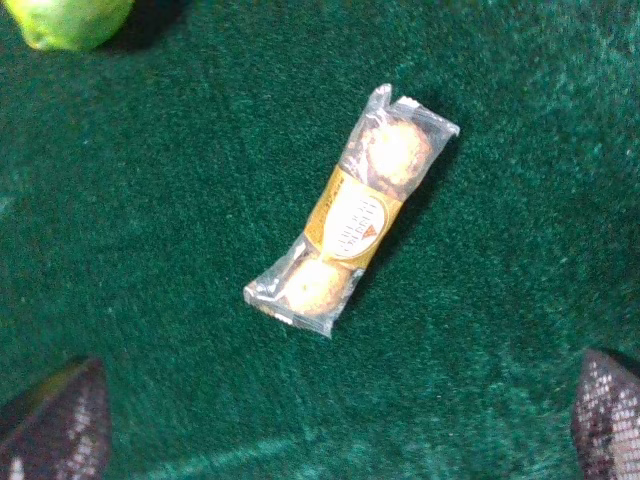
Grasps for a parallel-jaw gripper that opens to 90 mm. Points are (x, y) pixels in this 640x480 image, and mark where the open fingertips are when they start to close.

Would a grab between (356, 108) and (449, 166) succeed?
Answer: No

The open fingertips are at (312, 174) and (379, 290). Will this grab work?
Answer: Yes

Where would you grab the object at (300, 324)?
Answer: [[306, 186], [403, 246]]

